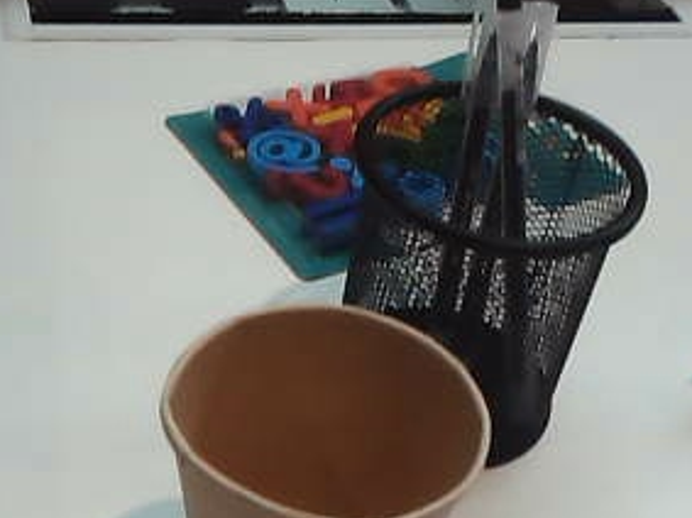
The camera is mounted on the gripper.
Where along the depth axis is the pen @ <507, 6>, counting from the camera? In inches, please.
13.7
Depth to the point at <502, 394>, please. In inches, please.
14.2
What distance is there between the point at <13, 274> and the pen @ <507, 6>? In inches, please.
8.2
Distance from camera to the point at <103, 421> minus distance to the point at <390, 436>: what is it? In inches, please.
2.9
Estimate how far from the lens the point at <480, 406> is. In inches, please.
10.3
